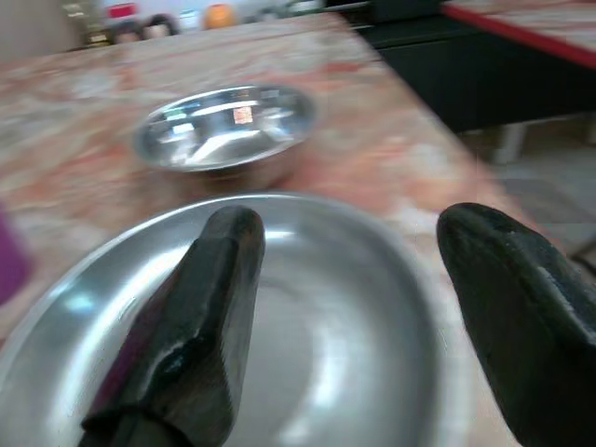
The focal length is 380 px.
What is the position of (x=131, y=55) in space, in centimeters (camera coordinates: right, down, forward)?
(-34.1, -33.9, 77.1)

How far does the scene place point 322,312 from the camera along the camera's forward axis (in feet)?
0.623

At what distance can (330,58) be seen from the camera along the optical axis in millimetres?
519

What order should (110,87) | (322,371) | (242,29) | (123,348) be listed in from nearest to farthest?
(123,348), (322,371), (110,87), (242,29)

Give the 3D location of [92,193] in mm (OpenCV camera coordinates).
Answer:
(-172, -22, 315)

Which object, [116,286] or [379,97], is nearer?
[116,286]

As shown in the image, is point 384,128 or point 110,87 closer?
point 384,128

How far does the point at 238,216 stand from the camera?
0.290 ft

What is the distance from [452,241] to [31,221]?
32.0cm

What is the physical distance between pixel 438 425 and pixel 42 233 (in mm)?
290

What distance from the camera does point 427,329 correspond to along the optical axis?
5.92 inches

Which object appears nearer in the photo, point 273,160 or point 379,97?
point 273,160

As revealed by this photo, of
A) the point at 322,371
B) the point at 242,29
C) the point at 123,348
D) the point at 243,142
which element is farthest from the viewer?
the point at 242,29

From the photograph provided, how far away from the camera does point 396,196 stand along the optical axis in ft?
0.852

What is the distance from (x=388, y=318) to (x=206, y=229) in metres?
0.117

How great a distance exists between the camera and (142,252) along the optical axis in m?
0.214

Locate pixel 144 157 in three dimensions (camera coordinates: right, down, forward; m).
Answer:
(-0.107, -0.044, 0.264)

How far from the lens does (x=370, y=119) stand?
357mm

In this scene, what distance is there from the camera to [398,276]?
172 mm

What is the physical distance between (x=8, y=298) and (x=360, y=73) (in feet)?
1.351

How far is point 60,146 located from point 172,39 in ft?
1.799

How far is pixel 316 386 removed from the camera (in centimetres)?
16.3

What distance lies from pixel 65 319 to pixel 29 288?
0.238 feet
